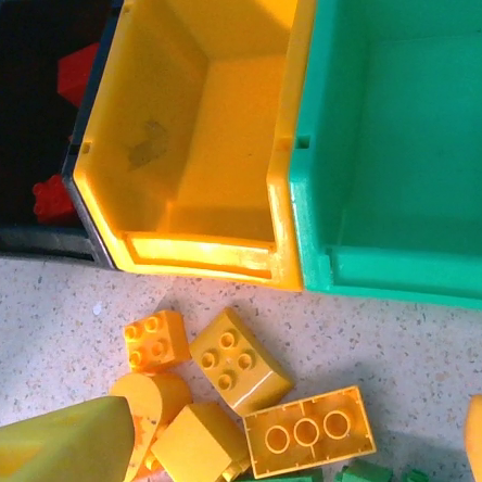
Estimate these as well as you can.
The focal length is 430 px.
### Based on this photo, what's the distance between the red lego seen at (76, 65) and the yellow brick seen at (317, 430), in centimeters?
It's about 30.9 cm.

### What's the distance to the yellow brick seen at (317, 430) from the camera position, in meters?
0.209 m or so.

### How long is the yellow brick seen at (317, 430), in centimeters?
I'd guess 6.3 cm.

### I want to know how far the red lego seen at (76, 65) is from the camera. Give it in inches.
Approximately 12.5 in.

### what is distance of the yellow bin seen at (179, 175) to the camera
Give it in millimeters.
Depth: 293 mm.

